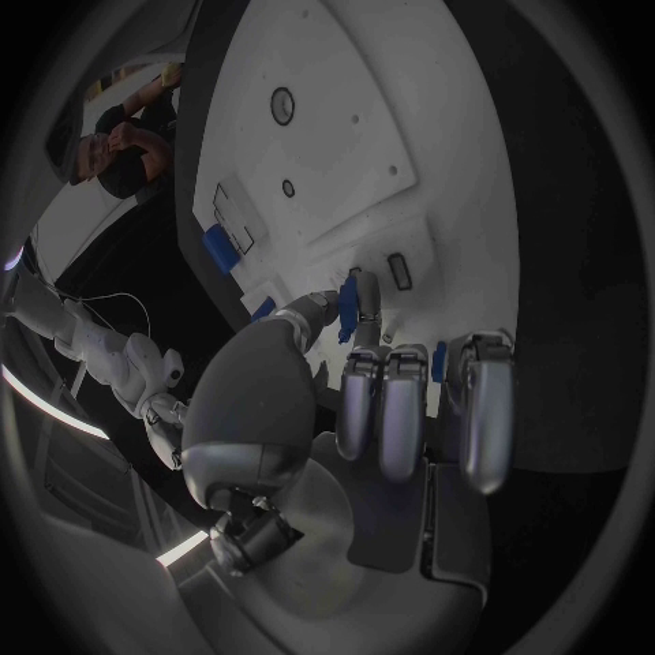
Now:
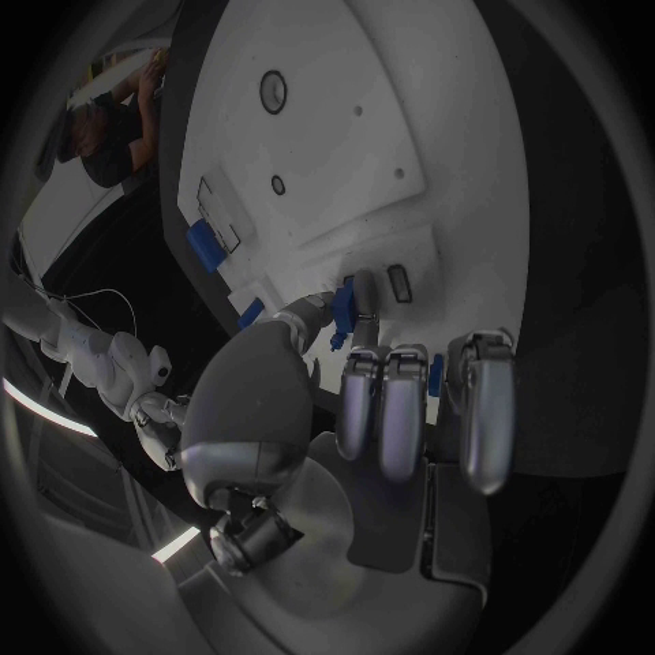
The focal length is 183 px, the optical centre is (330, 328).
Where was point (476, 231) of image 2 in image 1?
[466, 217]
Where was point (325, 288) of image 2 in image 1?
[331, 283]
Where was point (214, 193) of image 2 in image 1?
[230, 198]
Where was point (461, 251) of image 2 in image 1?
[454, 237]
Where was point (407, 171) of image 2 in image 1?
[399, 167]
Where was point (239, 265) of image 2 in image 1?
[252, 267]
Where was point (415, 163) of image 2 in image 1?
[406, 160]
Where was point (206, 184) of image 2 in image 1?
[222, 190]
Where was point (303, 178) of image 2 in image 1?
[310, 181]
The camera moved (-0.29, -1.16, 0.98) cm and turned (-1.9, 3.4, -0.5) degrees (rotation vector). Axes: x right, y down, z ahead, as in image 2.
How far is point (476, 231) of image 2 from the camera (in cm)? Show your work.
In image 1: (466, 217)
Lens distortion: too large to triangulate
Depth by eye ≈ 6.8 cm
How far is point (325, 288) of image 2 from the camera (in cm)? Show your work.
In image 1: (331, 283)
Lens distortion: too large to triangulate
Depth by eye ≈ 15.2 cm
